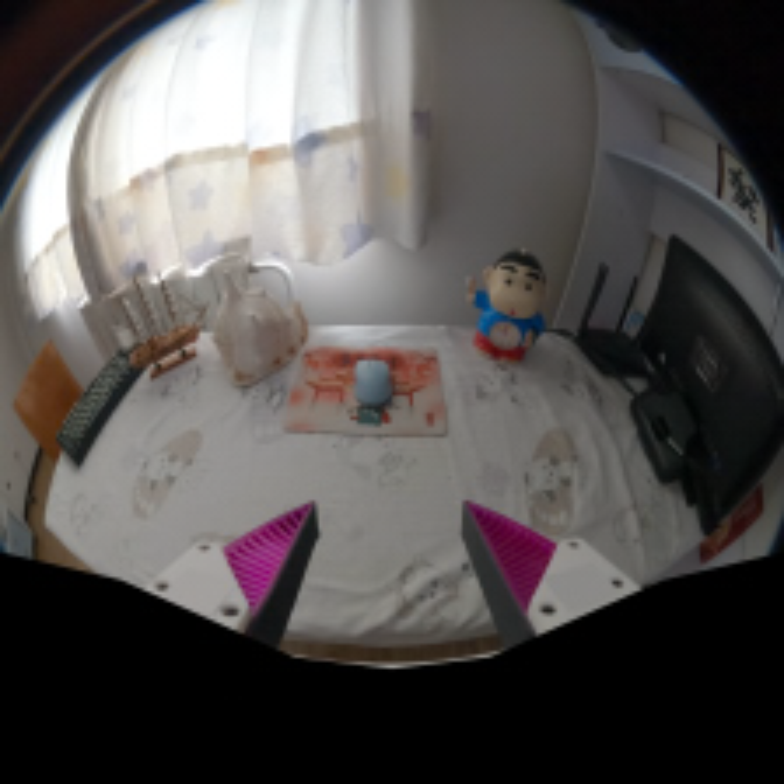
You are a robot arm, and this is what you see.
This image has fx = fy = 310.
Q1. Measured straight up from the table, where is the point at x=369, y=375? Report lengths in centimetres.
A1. 3.7

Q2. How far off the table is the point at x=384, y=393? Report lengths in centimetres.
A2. 1.7

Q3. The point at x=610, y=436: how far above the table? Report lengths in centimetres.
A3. 0.0

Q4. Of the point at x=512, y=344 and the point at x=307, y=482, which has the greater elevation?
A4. point at x=512, y=344

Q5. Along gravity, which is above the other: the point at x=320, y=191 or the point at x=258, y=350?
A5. point at x=320, y=191

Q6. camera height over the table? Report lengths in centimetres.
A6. 39.0

